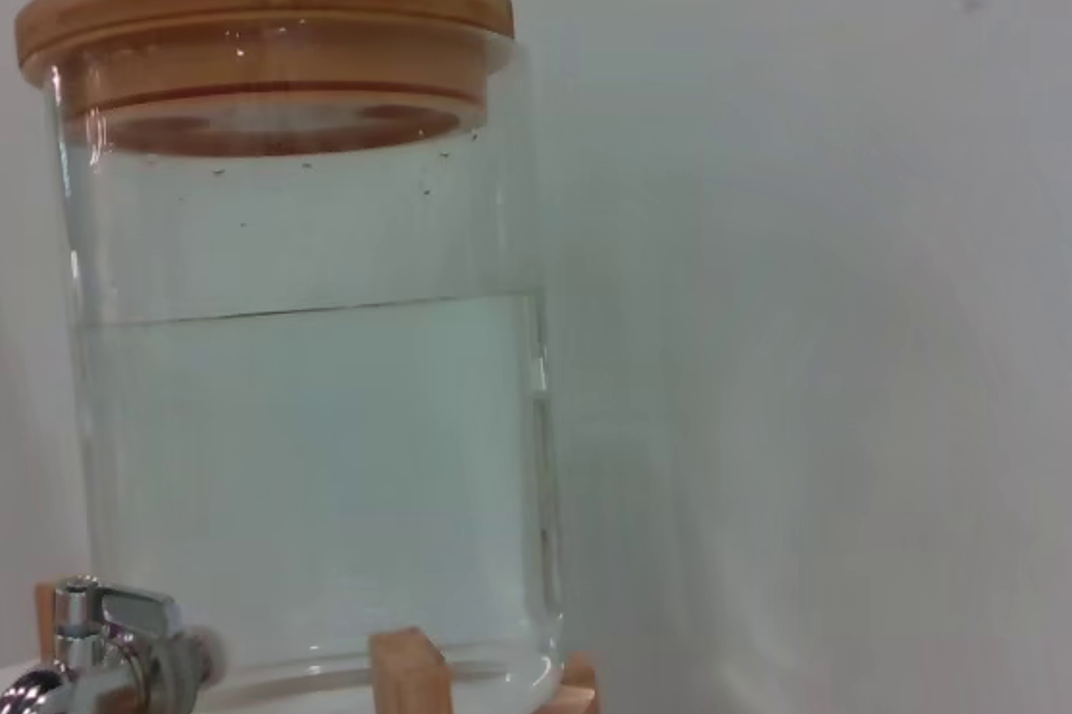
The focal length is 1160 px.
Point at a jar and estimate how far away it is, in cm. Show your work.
Position in the image: (295, 164)
Edges: (80, 392), (542, 324)
Size in the image = √((542 − 80)² + (392 − 324)²) = 467 px
Real size ≈ 14.0 cm
Depth = focal length × real size / size in the image = 1160 × 14.0 / 467 = 34.8 cm
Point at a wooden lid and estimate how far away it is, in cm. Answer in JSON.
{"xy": [124, 2], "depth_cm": 30.4}
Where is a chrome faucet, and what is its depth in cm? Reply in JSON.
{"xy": [129, 666], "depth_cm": 32.3}
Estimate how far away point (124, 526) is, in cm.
33.9
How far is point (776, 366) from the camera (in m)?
0.423
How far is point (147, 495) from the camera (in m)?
0.334
